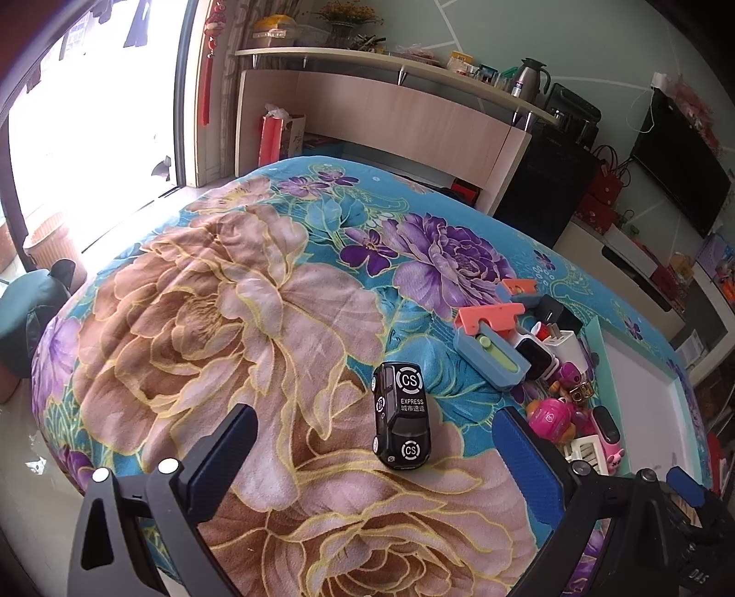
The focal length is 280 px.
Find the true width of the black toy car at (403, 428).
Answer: 1.4 inches
